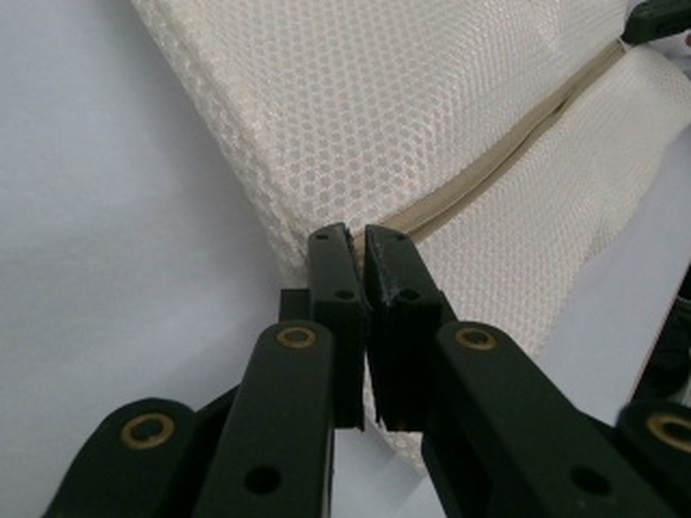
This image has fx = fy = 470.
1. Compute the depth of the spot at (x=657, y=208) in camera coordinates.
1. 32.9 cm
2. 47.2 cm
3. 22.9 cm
1
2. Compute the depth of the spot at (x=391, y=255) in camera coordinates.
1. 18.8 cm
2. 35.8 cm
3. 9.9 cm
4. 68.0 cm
3
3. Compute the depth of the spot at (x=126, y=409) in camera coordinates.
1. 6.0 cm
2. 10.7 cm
1
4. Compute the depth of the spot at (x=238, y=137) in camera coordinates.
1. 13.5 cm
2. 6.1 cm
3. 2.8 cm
1
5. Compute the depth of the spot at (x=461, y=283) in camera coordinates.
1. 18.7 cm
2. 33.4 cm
1
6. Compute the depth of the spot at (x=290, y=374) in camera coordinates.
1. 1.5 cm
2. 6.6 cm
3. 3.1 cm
2
